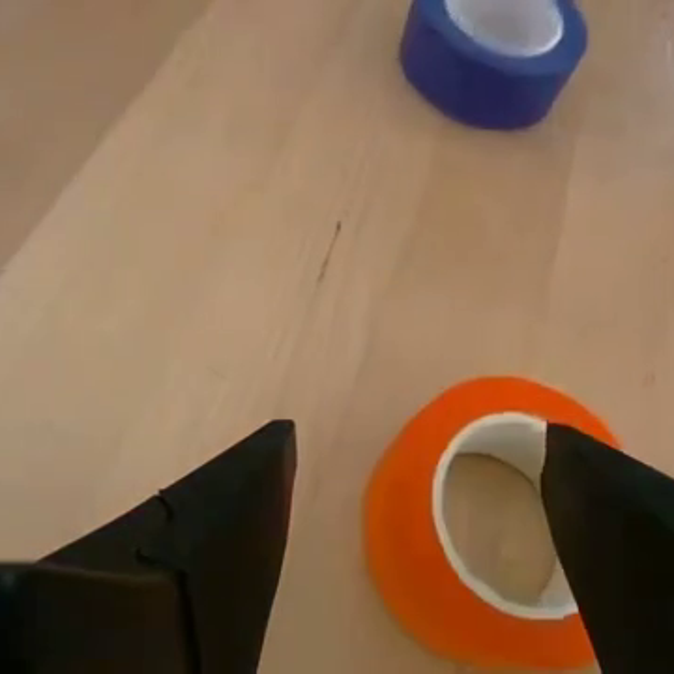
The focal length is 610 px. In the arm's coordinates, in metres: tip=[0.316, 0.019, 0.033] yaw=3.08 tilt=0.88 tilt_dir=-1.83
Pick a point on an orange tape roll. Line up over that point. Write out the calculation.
Orange tape roll: pixel (489, 521)
Where the gripper would land: (364, 504)
Gap right in the picture ≈ 0.032 m
Gap up in the picture ≈ -0.003 m
Picture right, in the arm's axes = (cos(yaw), sin(yaw)) = (cos(3.08), sin(3.08)) = (-0.998, 0.062)
Picture up, in the arm's axes = (-sin(yaw), cos(yaw)) = (-0.062, -0.998)
Move = gap right × picture right + gap up × picture up = 0.032 × (-0.998, 0.062) + (-0.003) × (-0.062, -0.998) = (-0.032, 0.005) m
Target = tip + move = (0.316, 0.019) + (-0.032, 0.005) = (0.284, 0.024) m
Length of the move = √((-0.032)² + 0.005²) = 0.032 m
Lined up before the move (within 0.02 m)? 0.032 ≥ 0.02, so no
